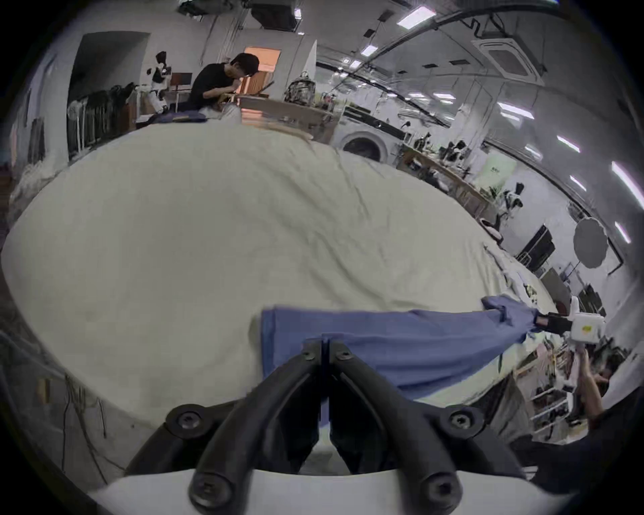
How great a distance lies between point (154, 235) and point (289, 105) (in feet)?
5.208

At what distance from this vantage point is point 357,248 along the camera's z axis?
32.5 cm

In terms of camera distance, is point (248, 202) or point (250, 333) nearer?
point (250, 333)

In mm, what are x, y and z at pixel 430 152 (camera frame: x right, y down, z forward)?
(3907, -3827, 5540)

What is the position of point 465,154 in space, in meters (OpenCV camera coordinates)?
(5.004, -3.648, 4.802)

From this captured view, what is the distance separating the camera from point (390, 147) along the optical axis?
4.685ft

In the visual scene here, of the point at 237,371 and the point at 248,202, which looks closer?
the point at 237,371

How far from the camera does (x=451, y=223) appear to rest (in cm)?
67.4

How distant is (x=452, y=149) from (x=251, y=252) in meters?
5.129

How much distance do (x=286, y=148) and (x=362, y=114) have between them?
3.512ft

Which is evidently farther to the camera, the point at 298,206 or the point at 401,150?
the point at 401,150

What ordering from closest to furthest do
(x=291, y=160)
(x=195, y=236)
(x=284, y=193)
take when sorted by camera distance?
(x=195, y=236), (x=284, y=193), (x=291, y=160)

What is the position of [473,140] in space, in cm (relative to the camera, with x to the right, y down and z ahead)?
(529.8, -411.6, 446.0)

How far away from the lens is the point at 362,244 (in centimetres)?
34.1

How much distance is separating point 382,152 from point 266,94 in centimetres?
122.6

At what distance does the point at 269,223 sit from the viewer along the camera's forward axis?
11.49 inches

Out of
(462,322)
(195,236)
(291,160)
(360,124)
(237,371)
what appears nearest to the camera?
(237,371)

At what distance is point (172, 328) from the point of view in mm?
141

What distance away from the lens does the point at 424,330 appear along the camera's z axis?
0.237m

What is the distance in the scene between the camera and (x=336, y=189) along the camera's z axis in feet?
1.538

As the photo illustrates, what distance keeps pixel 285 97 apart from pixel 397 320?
1957 millimetres

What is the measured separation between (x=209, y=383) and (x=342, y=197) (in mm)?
437

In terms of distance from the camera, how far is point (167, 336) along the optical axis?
0.134 metres
